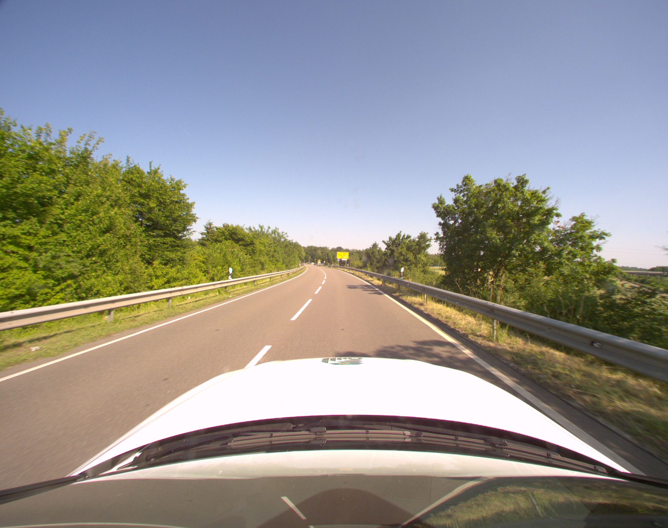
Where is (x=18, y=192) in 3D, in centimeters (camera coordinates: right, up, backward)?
(-822, 176, -642)

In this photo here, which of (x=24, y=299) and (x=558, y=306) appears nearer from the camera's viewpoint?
(x=558, y=306)

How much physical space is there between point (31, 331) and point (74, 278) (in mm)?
2618

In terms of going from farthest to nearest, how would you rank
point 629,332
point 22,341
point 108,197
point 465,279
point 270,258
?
point 270,258 > point 465,279 > point 108,197 > point 22,341 > point 629,332

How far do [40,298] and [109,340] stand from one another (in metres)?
3.73

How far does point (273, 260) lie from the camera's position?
110 ft

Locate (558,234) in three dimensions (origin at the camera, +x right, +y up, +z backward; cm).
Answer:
(751, 93, -853)

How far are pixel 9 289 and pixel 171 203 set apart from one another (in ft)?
23.4

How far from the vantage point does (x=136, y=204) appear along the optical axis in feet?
36.3

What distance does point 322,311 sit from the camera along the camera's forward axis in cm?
791

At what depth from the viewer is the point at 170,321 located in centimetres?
684

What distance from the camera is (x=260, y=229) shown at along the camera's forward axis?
39.2 m

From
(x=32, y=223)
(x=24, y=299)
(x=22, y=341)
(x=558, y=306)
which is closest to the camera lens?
(x=22, y=341)

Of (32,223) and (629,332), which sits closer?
(629,332)

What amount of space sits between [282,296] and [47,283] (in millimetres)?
7271

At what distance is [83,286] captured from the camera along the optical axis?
8.06m

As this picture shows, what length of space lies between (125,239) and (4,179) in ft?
13.4

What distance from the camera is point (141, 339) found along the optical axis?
5.22 meters

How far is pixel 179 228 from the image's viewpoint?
1237 centimetres

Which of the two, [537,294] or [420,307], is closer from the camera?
[537,294]

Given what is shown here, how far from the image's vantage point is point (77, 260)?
25.2 feet

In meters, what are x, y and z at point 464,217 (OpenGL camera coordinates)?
(6.31, 2.23, -12.60)

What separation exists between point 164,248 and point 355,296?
365 inches
